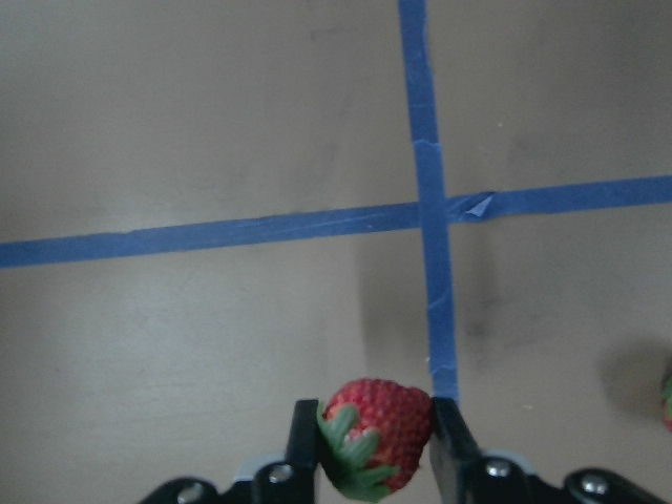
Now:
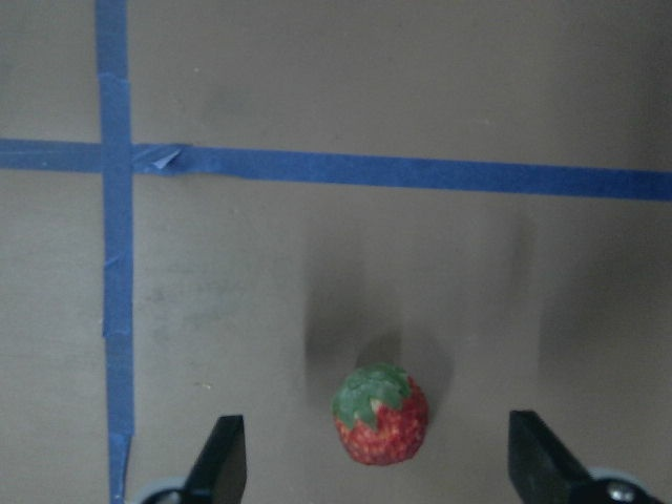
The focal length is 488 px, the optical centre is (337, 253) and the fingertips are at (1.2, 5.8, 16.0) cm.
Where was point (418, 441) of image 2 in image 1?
out of view
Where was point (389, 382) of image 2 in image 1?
out of view
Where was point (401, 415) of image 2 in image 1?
out of view
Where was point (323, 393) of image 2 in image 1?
[638, 399]
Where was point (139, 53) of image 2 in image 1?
[447, 118]
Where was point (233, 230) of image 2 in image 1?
[541, 262]
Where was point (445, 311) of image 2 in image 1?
out of view
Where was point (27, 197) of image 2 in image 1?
[357, 258]
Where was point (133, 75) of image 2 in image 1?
[444, 138]
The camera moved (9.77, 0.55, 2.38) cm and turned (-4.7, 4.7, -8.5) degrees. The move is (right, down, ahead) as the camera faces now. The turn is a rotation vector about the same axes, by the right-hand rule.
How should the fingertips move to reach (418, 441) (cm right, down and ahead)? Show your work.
In image 1: out of view, so can't triangulate
Estimated depth ≈ 15.8 cm
Right of the camera = (x - centre x) × depth / focal length = (418 - 337) × 15.8 / 488 = 2.6 cm
Down from the camera = (y - centre y) × depth / focal length = (441 - 253) × 15.8 / 488 = 6.1 cm
From the fingertips = (right, down, depth) - fingertips = (2.6, 6.1, 15.8) - (1.2, 5.8, 16.0) = (1.4, 0.3, -0.2) cm
Would the fingertips close on that exact spot? yes
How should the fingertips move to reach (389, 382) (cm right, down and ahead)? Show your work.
In image 1: out of view, so can't triangulate
Estimated depth ≈ 15.8 cm
Right of the camera = (x - centre x) × depth / focal length = (389 - 337) × 15.8 / 488 = 1.7 cm
Down from the camera = (y - centre y) × depth / focal length = (382 - 253) × 15.8 / 488 = 4.2 cm
From the fingertips = (right, down, depth) - fingertips = (1.7, 4.2, 15.8) - (1.2, 5.8, 16.0) = (0.5, -1.6, -0.2) cm
Would the fingertips close on that exact spot? maybe
